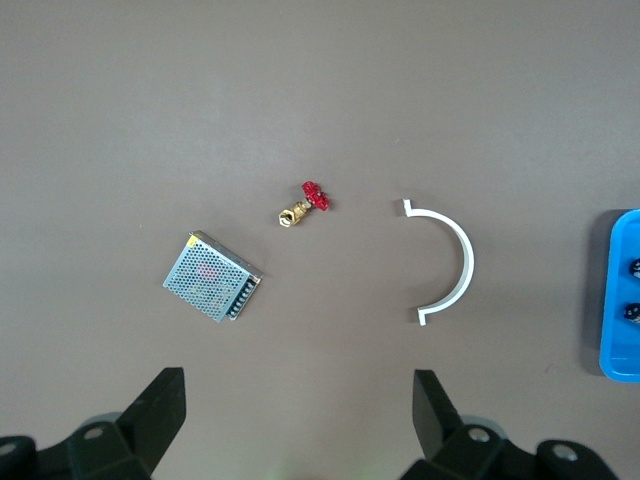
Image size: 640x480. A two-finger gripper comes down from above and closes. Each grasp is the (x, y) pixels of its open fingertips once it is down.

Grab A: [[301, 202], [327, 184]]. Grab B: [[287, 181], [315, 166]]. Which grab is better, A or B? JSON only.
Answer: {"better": "A", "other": "misses"}

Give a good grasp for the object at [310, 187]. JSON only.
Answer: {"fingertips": [[306, 205], [326, 186]]}

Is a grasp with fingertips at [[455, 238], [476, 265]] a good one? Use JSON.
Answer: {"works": false, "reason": "finger_hits_object"}

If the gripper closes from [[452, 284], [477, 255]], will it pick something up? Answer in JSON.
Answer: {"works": false, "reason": "finger_hits_object"}

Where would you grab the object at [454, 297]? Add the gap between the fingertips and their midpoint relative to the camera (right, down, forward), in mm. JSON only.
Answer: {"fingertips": [[456, 256], [476, 253]], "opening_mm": 32, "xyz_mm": [222, 17, 600]}

